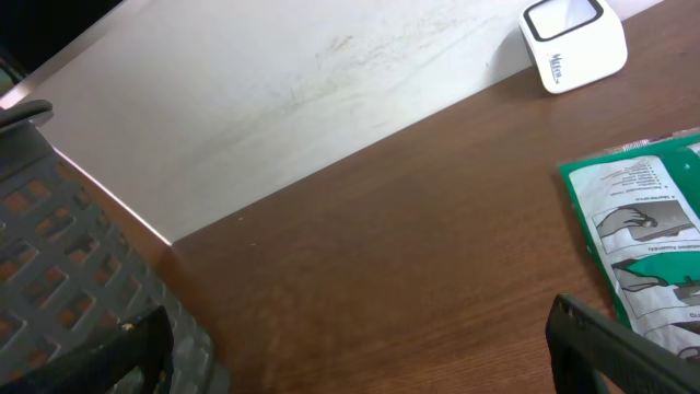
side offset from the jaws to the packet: right: 21.2 centimetres
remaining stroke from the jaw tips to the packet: 17.0 centimetres
